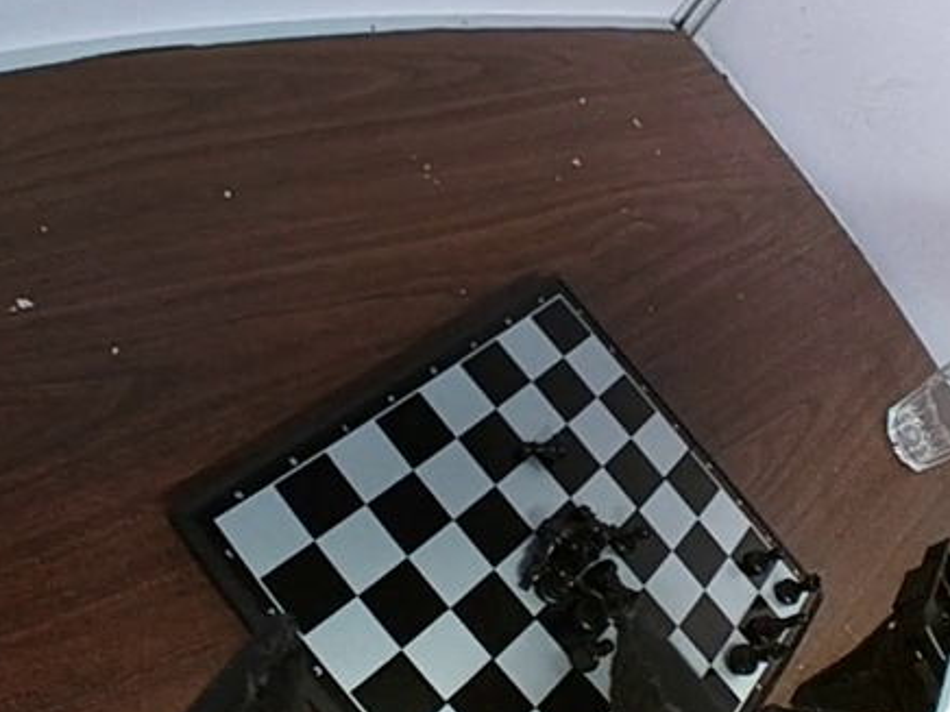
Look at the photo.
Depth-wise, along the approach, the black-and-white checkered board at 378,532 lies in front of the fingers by 18.4 cm.
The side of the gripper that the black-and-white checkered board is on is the left.
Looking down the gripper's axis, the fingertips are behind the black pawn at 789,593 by 21.3 cm.
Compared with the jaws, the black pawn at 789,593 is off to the right.
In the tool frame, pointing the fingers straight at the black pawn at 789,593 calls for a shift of 20.3 cm to the right and 25.4 cm down.
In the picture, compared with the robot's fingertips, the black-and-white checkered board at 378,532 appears higher.
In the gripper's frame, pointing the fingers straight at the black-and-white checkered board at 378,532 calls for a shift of 3.8 cm to the left and 15.8 cm down.
